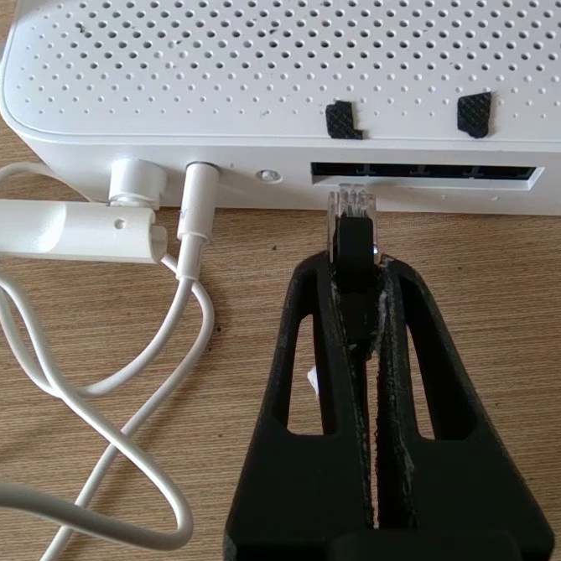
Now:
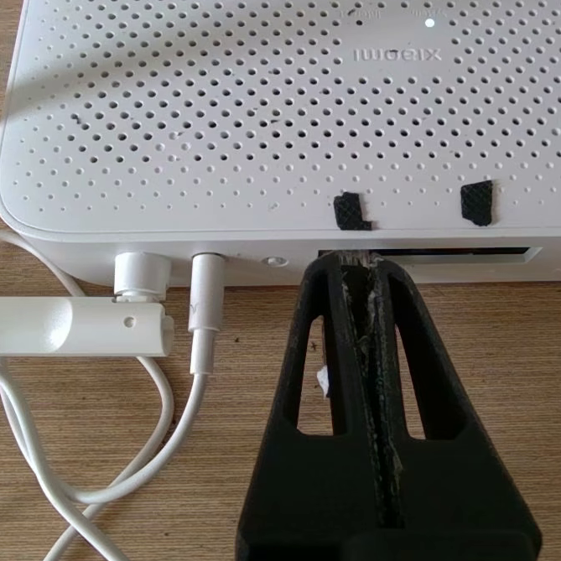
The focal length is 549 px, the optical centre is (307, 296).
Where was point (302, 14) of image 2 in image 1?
out of view
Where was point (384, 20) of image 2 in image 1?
out of view
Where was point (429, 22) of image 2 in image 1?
out of view
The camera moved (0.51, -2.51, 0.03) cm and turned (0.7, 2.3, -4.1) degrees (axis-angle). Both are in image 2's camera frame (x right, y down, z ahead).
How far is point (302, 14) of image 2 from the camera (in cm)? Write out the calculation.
In image 1: out of view, so can't triangulate
Estimated depth ≈ 14.6 cm
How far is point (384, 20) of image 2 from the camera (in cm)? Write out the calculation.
In image 1: out of view, so can't triangulate
Estimated depth ≈ 14.4 cm
